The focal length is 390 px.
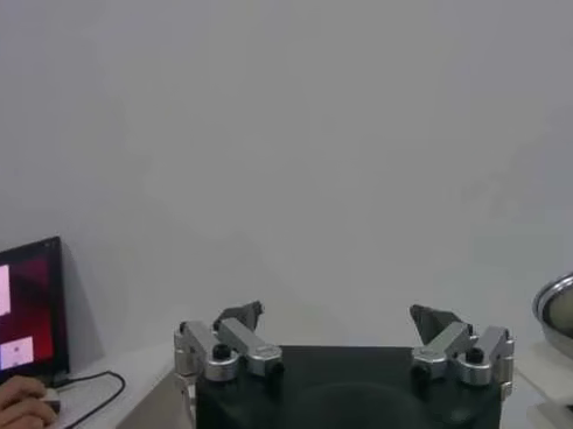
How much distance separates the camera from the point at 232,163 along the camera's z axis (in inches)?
27.95

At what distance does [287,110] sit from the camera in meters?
0.688

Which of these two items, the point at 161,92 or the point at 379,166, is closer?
the point at 379,166

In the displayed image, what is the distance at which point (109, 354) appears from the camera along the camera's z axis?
760 mm

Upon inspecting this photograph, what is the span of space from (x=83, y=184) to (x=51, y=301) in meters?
0.222

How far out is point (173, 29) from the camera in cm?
72.7

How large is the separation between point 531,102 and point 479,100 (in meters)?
0.084

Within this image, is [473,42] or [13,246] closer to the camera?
[473,42]

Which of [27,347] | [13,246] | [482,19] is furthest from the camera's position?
[13,246]

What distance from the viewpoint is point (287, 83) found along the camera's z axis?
0.687 metres

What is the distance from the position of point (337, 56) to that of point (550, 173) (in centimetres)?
41.0

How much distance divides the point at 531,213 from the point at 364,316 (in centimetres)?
33.3

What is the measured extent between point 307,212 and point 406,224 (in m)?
0.175

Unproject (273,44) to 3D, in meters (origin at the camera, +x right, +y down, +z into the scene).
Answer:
(-0.021, -0.303, 0.690)

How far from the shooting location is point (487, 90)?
61.3 centimetres

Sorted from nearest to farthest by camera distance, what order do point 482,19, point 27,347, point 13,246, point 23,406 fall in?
point 23,406, point 482,19, point 27,347, point 13,246

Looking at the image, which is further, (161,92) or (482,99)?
(161,92)

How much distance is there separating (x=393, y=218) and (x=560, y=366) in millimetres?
376

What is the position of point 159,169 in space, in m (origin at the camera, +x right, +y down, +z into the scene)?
(-0.234, -0.083, 0.739)

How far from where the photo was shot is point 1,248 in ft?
2.651

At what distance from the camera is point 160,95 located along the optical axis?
73.5 cm

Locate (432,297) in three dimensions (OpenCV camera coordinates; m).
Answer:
(0.254, 0.145, 0.644)

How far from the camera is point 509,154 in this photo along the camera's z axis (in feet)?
1.997
